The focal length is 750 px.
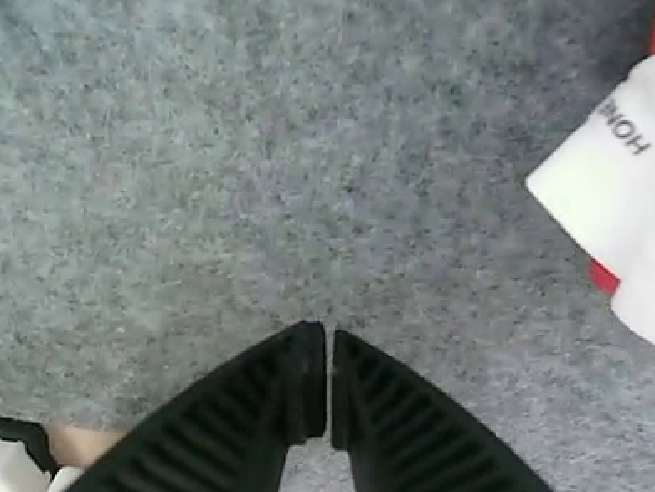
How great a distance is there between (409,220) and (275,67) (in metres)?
0.06

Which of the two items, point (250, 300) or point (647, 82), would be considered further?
point (250, 300)

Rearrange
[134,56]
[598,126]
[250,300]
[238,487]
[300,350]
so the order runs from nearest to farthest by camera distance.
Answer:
[238,487]
[300,350]
[598,126]
[134,56]
[250,300]

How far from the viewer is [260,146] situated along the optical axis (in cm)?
20.5

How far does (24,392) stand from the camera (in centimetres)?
25.8

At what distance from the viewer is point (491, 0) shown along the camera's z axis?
0.18 meters

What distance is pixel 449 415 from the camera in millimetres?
109

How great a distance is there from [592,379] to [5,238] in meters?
0.18

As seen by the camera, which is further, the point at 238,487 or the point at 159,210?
the point at 159,210

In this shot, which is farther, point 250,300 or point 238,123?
point 250,300

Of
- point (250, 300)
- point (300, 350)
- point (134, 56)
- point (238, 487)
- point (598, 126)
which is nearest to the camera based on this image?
point (238, 487)

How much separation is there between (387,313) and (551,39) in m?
0.09

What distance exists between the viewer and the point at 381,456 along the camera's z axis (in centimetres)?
10.4

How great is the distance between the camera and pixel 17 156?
0.708 feet

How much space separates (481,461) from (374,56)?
118mm

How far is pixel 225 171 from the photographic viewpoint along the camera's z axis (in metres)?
0.21

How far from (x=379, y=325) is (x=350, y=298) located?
0.042ft

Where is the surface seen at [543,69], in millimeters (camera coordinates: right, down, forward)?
(54, -44, 186)

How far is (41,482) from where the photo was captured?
0.895ft

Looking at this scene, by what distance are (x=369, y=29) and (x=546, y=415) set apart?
0.14 metres

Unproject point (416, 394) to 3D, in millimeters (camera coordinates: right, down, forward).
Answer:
(14, 23, 115)

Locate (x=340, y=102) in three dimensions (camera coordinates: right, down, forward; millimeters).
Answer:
(3, -37, 196)

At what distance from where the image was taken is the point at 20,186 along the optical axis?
220 mm
